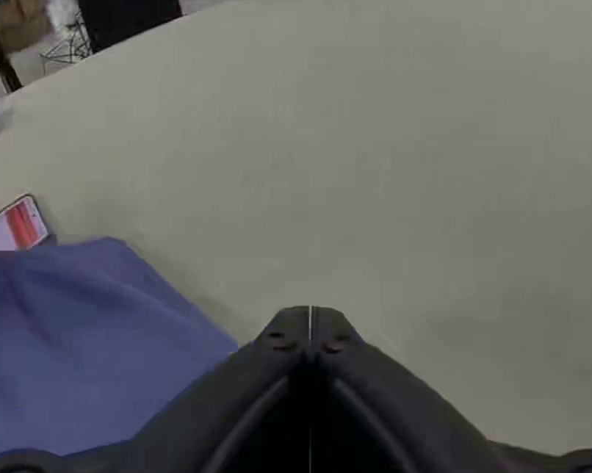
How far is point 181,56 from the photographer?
1.670 feet

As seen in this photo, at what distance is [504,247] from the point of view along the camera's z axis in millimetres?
254

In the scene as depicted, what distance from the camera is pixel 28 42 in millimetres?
2184

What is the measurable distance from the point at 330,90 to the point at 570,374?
0.331 m

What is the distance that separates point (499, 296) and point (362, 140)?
0.576ft

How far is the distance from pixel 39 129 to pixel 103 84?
0.108 meters

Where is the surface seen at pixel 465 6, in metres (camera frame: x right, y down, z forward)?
(0.259, -0.335, 0.527)

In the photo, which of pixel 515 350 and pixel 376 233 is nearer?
pixel 515 350

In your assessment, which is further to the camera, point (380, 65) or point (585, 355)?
point (380, 65)

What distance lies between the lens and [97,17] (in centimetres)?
123.6

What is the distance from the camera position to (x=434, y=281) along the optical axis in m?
0.247

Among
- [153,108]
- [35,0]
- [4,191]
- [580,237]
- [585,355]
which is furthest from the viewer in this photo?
[35,0]

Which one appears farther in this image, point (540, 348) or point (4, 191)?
point (4, 191)

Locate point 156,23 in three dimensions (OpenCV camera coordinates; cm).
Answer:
(-54.2, -78.4, 138.5)

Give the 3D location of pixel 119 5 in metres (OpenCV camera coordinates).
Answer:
(-0.649, -0.793, 1.247)

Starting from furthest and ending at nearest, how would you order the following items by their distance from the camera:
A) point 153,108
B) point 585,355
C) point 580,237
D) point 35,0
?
point 35,0 > point 153,108 > point 580,237 > point 585,355

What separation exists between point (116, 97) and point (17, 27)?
8.427 feet

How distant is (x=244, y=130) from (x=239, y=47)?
20.1cm

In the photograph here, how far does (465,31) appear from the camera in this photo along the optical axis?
471mm

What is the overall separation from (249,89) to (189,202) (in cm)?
17.1

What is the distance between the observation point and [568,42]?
42.6cm

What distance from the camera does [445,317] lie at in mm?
232

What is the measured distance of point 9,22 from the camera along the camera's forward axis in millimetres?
2055
